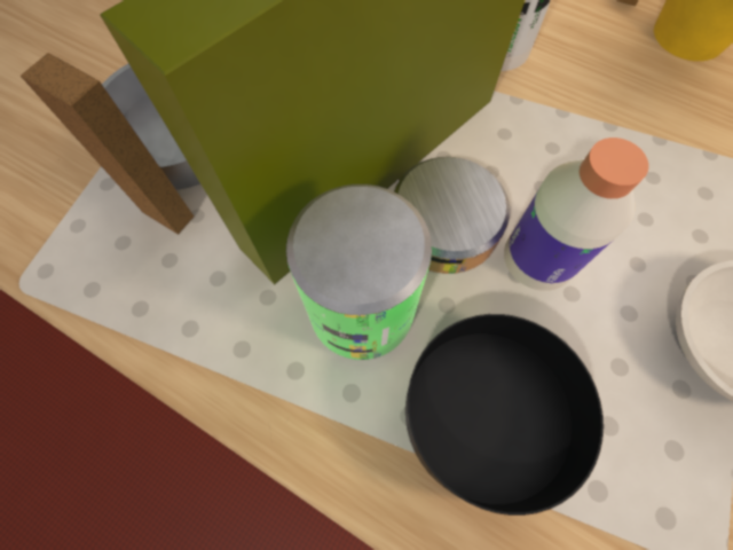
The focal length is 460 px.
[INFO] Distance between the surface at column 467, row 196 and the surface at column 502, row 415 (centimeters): 15.1
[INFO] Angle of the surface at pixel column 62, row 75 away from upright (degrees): 90
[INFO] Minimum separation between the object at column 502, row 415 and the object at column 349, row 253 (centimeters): 1.7
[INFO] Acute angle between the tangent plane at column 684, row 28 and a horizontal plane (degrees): 82
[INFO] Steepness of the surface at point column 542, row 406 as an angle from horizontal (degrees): 0
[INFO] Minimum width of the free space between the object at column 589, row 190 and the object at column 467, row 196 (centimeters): 0.6
